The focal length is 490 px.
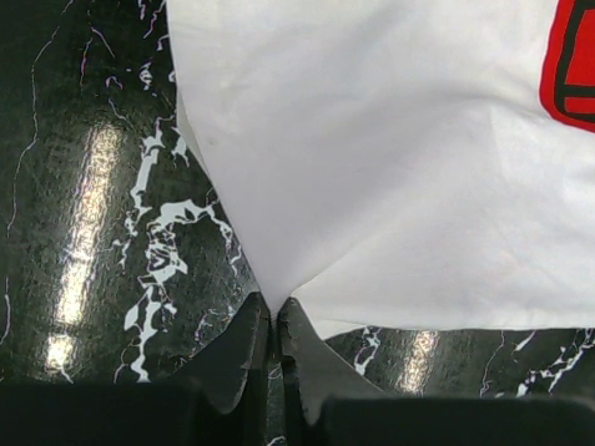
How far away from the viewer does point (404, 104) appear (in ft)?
0.79

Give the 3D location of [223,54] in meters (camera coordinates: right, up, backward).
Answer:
(-0.035, 0.079, -0.231)

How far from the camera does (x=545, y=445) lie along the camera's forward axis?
31mm

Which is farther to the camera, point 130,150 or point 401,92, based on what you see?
point 130,150

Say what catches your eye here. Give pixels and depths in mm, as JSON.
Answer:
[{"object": "white cloth", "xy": [406, 140], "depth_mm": 237}]

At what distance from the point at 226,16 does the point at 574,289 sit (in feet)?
0.76

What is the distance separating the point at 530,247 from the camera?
0.26 m

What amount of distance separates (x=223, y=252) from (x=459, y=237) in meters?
0.13

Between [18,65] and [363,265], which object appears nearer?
[363,265]

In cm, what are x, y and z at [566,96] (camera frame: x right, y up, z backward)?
(14.9, 7.0, -27.5)

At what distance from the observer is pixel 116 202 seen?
266mm

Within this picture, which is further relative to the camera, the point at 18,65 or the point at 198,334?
the point at 198,334

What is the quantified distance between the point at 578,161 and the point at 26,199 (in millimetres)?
301

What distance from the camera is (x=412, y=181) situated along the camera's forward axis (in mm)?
231

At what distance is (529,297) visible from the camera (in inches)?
10.16

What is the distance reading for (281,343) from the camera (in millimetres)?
103

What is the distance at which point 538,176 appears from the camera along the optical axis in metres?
0.26

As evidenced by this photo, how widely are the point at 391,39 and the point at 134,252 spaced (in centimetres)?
17.7
